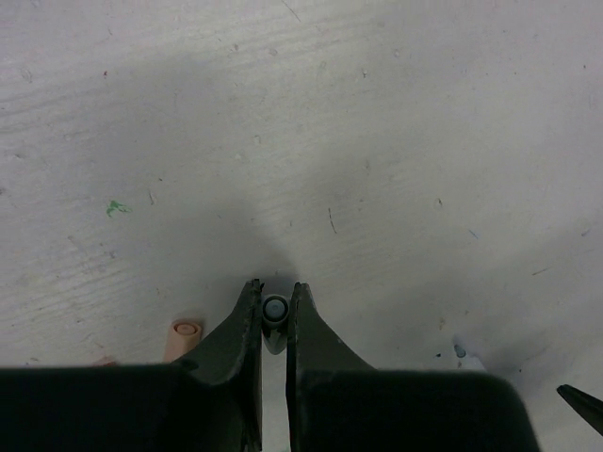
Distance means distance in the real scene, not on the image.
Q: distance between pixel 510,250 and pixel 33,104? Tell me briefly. They're about 8.2 inches apart.
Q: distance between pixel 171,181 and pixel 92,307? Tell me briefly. They're about 2.2 inches apart.
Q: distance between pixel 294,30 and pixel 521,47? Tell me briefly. They're about 3.9 inches apart.
